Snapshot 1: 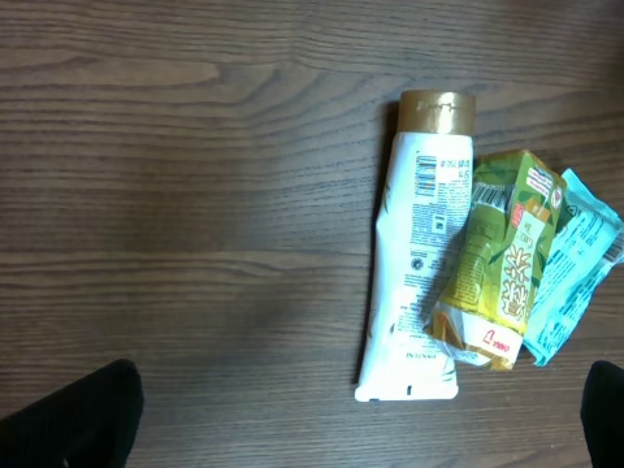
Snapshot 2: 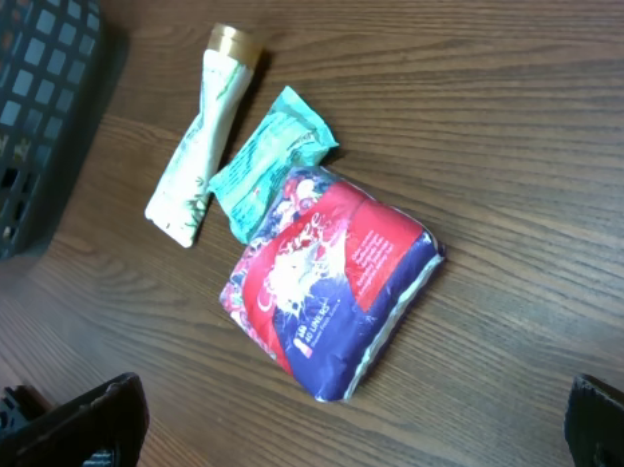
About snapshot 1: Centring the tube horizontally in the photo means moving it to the left.
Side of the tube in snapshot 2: left.
